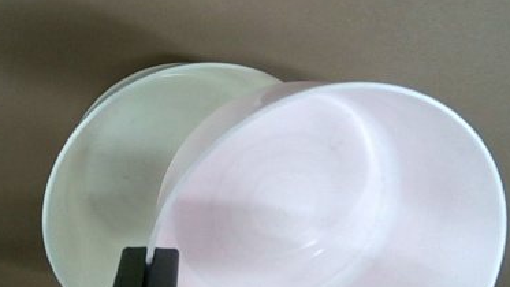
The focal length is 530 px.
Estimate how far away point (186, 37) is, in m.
0.236
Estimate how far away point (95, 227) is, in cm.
23.6
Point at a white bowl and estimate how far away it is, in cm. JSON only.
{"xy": [331, 211], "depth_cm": 20.7}
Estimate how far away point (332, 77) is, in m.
0.262
